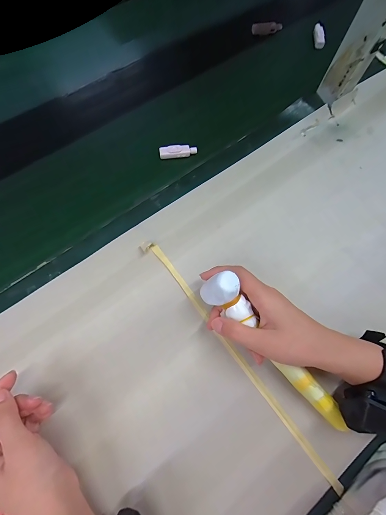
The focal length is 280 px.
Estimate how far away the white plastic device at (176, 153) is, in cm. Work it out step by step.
Edges: (159, 153), (197, 149)
Actual span across the line of sight ≈ 5.9 cm
Span in the image = √((197 - 159)² + (153 - 149)²) = 38 px
Depth = focal length × actual span / span in the image = 280 × 5.9 / 38 = 43.5 cm
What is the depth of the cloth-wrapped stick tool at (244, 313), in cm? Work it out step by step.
Edges: (200, 286), (348, 428)
Actual span across the line of sight ≈ 21.7 cm
Span in the image = √((348 - 200)² + (428 - 286)²) = 205 px
Depth = focal length × actual span / span in the image = 280 × 21.7 / 205 = 29.6 cm
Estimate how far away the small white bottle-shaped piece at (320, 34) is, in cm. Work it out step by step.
Edges: (317, 22), (320, 49)
Actual span across the line of sight ≈ 5.1 cm
Span in the image = √((320 - 317)² + (49 - 22)²) = 27 px
Depth = focal length × actual span / span in the image = 280 × 5.1 / 27 = 52.9 cm
